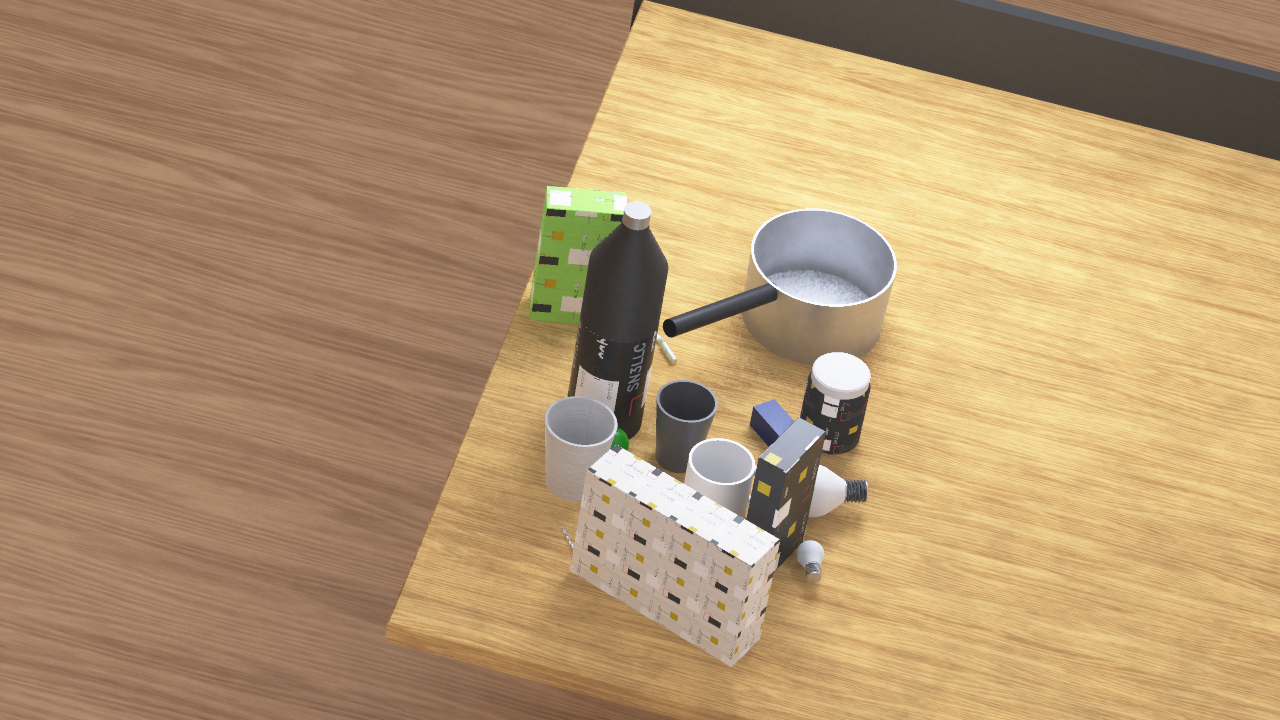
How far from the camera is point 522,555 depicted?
5084mm

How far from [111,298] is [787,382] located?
1.564 m

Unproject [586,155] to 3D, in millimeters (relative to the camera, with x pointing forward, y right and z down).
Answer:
(5598, -64, -246)

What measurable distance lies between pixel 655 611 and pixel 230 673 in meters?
1.218

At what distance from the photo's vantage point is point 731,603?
4.944 meters

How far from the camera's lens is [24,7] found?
7059 millimetres

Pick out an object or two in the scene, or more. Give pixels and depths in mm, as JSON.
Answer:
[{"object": "bulb", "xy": [811, 559], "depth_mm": 5101}]

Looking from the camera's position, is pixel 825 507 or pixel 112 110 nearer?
pixel 825 507

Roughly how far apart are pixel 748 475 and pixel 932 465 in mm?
269

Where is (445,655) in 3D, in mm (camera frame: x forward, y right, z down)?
(4994, -209, 317)

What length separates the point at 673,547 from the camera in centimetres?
495.2

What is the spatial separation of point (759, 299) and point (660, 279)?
0.240m

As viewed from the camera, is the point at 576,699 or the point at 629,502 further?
the point at 576,699

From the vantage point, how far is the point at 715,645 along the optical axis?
4.995 metres

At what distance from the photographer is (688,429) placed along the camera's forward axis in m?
5.153

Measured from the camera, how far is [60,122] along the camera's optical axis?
270.57 inches

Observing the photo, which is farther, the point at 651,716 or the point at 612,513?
the point at 651,716

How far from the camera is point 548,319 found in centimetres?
536.6
